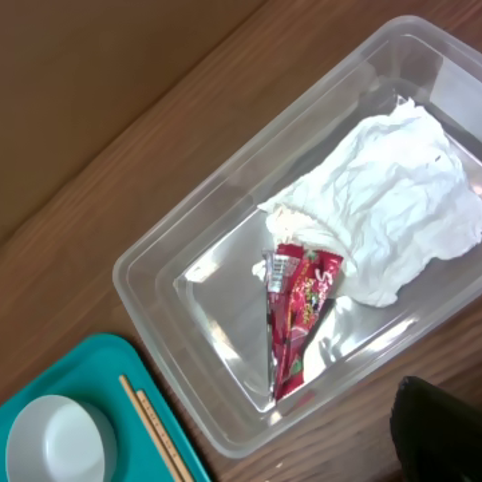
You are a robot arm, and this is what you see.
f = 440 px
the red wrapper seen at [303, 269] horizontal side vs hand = Right
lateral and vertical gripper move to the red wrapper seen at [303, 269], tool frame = Right by 10 cm / down by 10 cm
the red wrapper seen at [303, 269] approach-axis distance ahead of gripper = 25 cm
